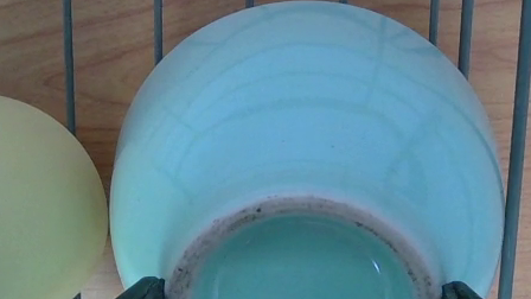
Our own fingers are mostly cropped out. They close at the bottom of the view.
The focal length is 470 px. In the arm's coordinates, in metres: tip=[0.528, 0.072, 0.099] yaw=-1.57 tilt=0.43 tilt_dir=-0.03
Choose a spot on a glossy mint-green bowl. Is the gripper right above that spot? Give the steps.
Glossy mint-green bowl: pixel (308, 179)
Where the gripper would land: (302, 297)
Error right in the image: about 0.001 m
Error up in the image: about 0.026 m
Image right, in the arm's axes = (cos(yaw), sin(yaw)) = (cos(-1.57), sin(-1.57)) = (0.001, -1.000)
Image up, in the arm's axes = (-sin(yaw), cos(yaw)) = (1.000, 0.001)
Move = error right * image right + error up * image up = 0.001 * (0.001, -1.000) + 0.026 * (1.000, 0.001) = (0.026, -0.001) m
Goal = tip + move = (0.528, 0.072) + (0.026, -0.001) = (0.554, 0.071) m
Distance to move = sqrt(0.026^2 + (-0.001)^2) = 0.026 m
Lined up (within 0.02 m)? 0.026 >= 0.02, so no
